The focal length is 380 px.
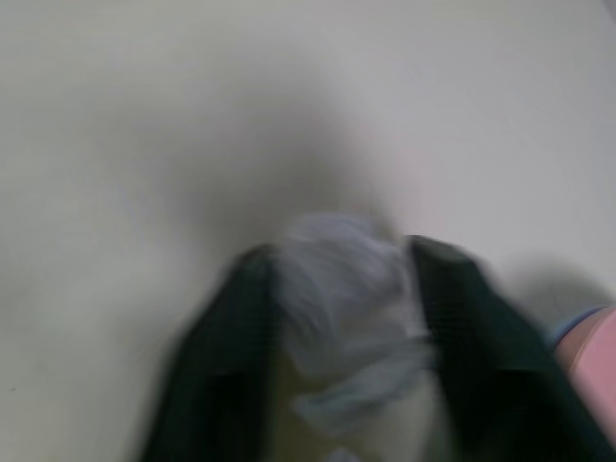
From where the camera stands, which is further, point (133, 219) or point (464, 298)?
point (133, 219)

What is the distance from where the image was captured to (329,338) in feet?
0.296

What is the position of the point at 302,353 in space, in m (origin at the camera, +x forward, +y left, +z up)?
(0.091, 0.000, -0.030)

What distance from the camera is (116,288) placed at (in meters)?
0.090

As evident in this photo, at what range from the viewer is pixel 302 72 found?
14.2 cm

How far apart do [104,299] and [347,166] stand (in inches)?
3.46

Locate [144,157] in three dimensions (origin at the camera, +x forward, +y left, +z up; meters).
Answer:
(0.104, 0.043, 0.020)

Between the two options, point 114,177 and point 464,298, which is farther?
point 114,177

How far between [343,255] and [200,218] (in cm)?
4.0

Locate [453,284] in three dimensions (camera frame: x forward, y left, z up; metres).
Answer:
(0.077, -0.030, -0.011)

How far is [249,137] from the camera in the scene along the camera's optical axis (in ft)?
0.399

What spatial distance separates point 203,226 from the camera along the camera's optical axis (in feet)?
0.339

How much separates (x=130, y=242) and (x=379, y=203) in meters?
0.082

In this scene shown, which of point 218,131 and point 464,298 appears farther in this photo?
point 218,131

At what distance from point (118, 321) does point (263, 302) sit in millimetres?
37

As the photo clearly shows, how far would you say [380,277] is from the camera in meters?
0.096

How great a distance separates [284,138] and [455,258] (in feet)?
0.232

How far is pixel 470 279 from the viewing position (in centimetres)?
7.6

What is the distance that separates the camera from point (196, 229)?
103 millimetres

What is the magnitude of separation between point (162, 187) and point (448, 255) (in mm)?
75

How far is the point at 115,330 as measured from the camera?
0.283 ft
